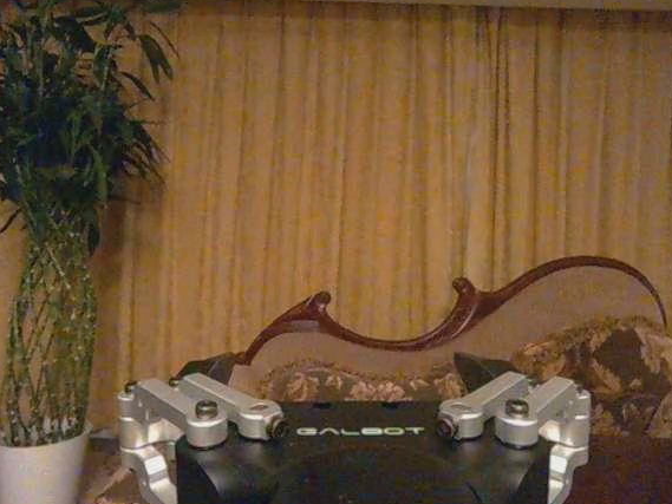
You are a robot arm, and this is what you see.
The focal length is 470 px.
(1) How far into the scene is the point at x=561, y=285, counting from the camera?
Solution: Close to 1841 mm.
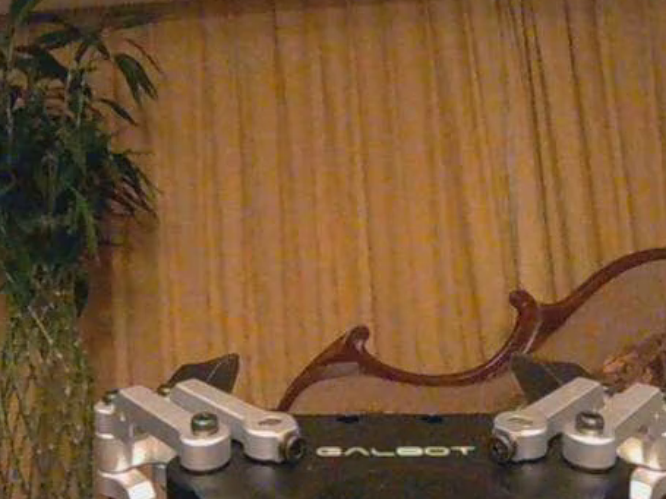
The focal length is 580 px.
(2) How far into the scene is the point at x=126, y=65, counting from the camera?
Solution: Close to 2073 mm.
